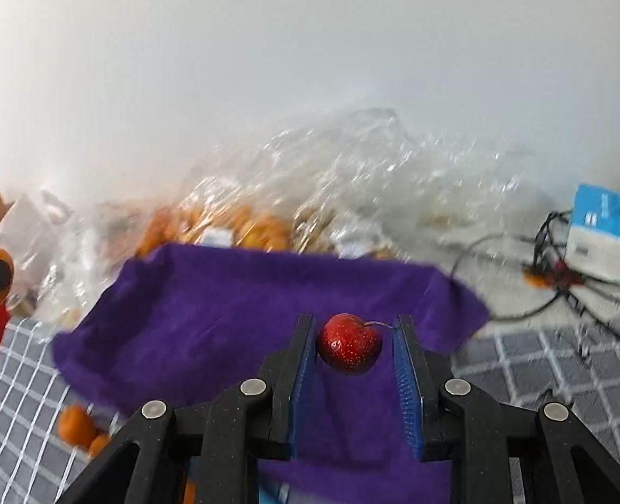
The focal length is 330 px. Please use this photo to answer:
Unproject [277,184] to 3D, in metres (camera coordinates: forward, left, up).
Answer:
(0.416, 0.042, 0.085)

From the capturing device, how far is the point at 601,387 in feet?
0.568

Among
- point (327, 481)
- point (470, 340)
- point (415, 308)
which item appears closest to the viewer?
point (327, 481)

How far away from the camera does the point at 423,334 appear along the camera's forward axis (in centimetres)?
23.9

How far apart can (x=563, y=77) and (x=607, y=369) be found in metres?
0.363

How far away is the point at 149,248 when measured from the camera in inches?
16.19

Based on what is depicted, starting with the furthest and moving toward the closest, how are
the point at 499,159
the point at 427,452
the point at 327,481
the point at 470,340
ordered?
the point at 499,159 > the point at 470,340 > the point at 327,481 > the point at 427,452

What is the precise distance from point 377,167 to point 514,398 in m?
0.282

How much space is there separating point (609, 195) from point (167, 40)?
2.147 feet

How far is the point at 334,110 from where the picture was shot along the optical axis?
39.5 cm

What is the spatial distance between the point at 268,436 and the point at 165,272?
355 millimetres

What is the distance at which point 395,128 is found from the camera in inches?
14.91

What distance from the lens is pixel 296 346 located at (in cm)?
9.7

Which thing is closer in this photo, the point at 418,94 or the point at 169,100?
the point at 418,94

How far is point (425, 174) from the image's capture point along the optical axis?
346 mm

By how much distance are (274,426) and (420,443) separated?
0.109 ft

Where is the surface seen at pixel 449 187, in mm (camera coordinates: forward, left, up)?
(346, -157, 73)

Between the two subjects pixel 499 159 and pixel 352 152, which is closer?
pixel 499 159

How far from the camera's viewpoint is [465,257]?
33.4cm

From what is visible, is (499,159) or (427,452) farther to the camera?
(499,159)

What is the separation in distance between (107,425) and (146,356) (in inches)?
3.39

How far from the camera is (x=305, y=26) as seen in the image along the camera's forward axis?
1.120 ft

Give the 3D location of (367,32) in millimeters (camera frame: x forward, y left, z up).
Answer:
(332, -61, 265)
